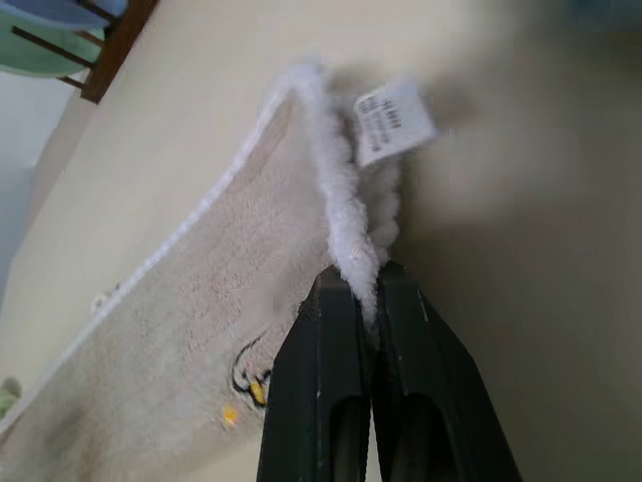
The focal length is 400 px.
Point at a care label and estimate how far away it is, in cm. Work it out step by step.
Location: (393, 121)
Endpoints: (355, 133), (425, 105)
Apparent span = √((425 − 355)² + (133 − 105)²) = 75 px
True span ≈ 1.8 cm
Depth = focal length × true span ÷ apparent span = 400 × 1.8 ÷ 75 = 9.6 cm
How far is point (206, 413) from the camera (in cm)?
12.9
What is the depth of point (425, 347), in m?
0.065
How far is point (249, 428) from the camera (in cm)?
11.4
